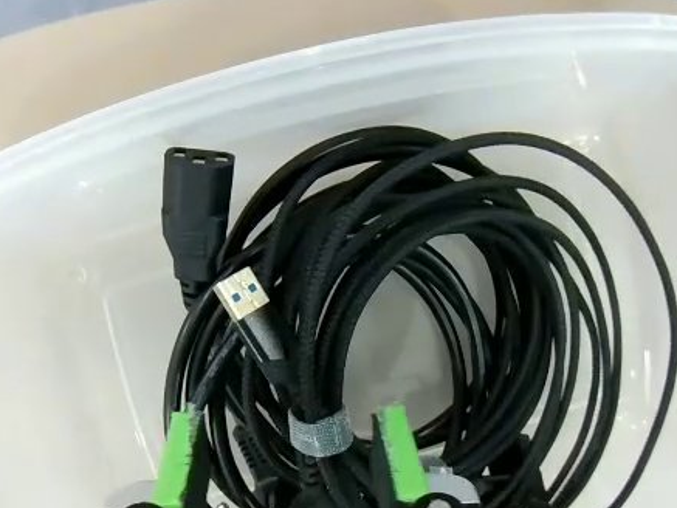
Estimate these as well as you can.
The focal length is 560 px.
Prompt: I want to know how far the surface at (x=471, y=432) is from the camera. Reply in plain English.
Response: That's 8.8 in.

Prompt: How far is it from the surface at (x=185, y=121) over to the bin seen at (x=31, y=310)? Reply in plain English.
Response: That's roughly 5.5 in.

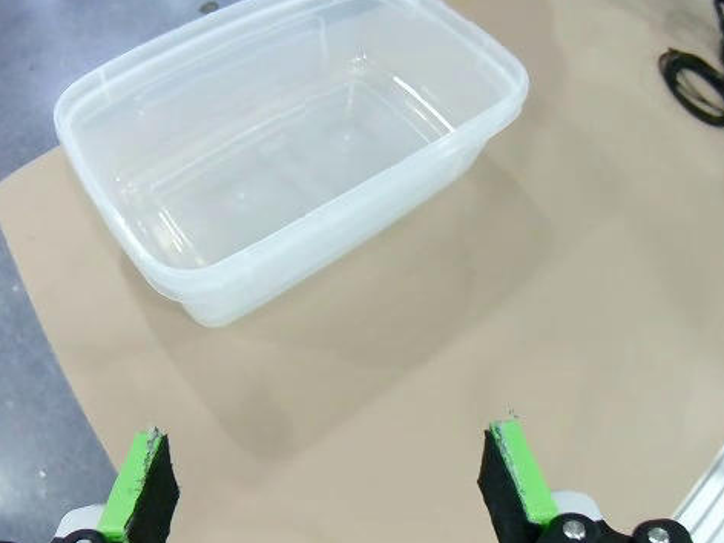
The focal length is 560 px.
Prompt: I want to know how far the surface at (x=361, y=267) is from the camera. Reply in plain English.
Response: That's 17.7 in.

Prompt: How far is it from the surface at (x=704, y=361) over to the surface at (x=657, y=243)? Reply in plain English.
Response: That's roughly 5.0 in.

